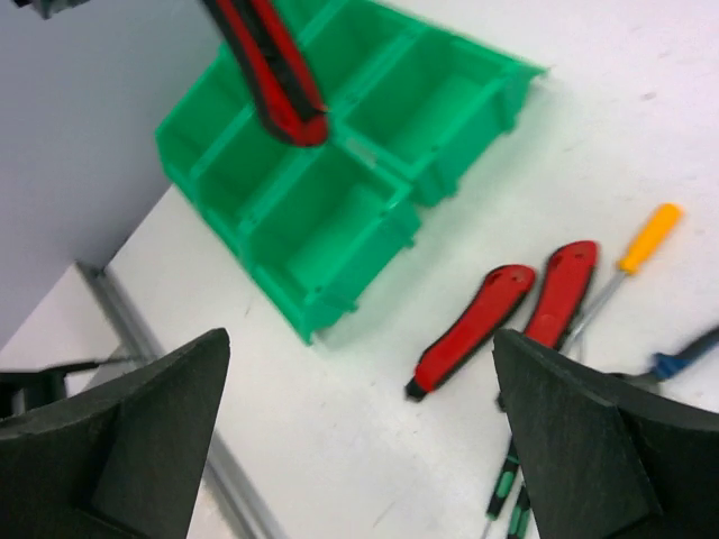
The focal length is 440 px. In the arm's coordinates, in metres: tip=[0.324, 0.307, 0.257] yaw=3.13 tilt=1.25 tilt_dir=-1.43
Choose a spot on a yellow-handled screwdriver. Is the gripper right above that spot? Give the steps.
Yellow-handled screwdriver: pixel (667, 213)
Going straight down, the gripper lands at: (489, 405)
Error right in the image ~ 0.161 m
Error up in the image ~ 0.141 m
Image right, in the arm's axes = (cos(yaw), sin(yaw)) = (cos(3.13), sin(3.13)) = (-1.000, 0.012)
Image up, in the arm's axes = (-sin(yaw), cos(yaw)) = (-0.012, -1.000)
Move = error right * image right + error up * image up = 0.161 * (-1.000, 0.012) + 0.141 * (-0.012, -1.000) = (-0.163, -0.139) m
Goal = tip + move = (0.324, 0.307) + (-0.163, -0.139) = (0.161, 0.168) m
Distance to move = sqrt((-0.163)**2 + (-0.139)**2) = 0.214 m
Lined up (within 0.02 m)? 0.214 >= 0.02, so no
